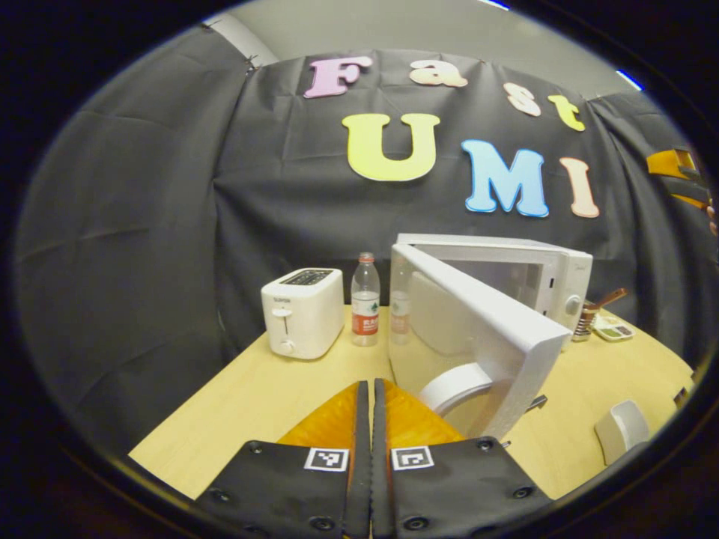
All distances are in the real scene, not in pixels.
- How far apart, point to point, are the spot at 223,385 and the spot at 540,271?
- That's roughly 71.0cm.
- How far apart, point to point, are the spot at 386,114 and the spot at 207,165?
- That's roughly 70.4cm.
- How far apart, point to point, are the spot at 204,178 and the spot at 254,432?
- That's roughly 87.7cm.
